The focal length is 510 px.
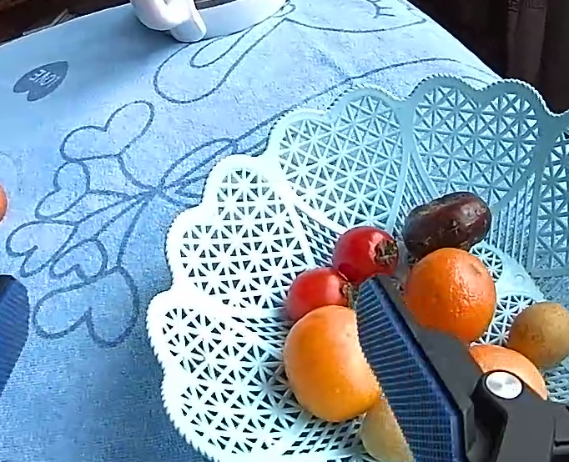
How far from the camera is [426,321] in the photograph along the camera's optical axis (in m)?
0.19

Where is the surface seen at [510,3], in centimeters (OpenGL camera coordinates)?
(50.7, 45.6, -95.0)

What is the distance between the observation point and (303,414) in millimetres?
189

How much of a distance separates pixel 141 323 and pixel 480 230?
0.16 metres

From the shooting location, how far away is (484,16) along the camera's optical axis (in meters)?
1.04

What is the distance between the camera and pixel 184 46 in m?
0.45

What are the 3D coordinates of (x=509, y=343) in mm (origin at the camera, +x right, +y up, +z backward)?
(90, -46, -187)

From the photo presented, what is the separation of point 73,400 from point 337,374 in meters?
0.12

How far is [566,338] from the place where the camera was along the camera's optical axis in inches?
6.89

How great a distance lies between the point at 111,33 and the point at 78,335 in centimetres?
38.4

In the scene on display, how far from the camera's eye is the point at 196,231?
0.703 feet

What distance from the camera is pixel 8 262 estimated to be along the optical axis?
28.4 cm

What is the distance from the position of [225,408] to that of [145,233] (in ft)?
0.45

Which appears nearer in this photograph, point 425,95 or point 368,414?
point 368,414

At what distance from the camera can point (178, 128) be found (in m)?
0.35

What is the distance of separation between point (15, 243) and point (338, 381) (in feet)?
0.75

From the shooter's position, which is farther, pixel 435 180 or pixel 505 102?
pixel 435 180

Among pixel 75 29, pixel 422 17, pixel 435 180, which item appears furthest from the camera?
pixel 75 29

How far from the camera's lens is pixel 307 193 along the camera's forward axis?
250 mm

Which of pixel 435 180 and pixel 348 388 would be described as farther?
pixel 435 180

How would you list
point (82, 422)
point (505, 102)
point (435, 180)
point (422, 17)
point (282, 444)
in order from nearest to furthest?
point (282, 444) < point (82, 422) < point (505, 102) < point (435, 180) < point (422, 17)

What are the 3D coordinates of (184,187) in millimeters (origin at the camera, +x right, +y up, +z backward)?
(-60, 26, -306)
